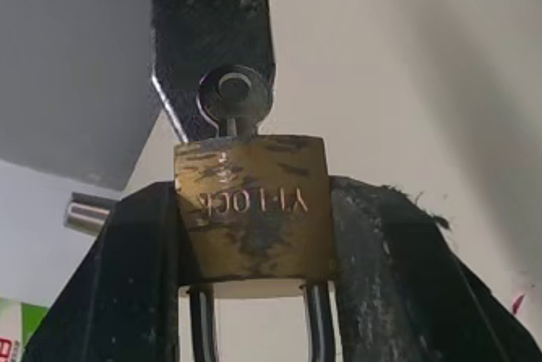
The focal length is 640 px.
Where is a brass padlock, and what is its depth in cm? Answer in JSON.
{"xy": [252, 193], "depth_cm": 9.3}
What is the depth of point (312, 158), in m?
0.097
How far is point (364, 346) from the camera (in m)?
0.079
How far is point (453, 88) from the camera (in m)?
0.217
